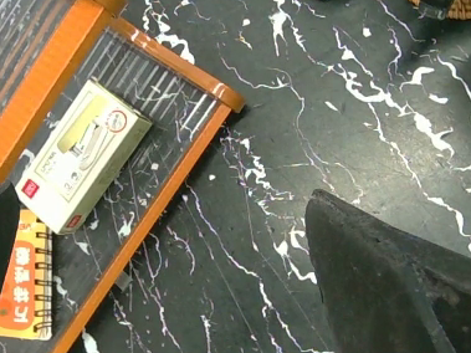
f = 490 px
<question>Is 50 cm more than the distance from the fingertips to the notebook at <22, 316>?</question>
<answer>yes</answer>
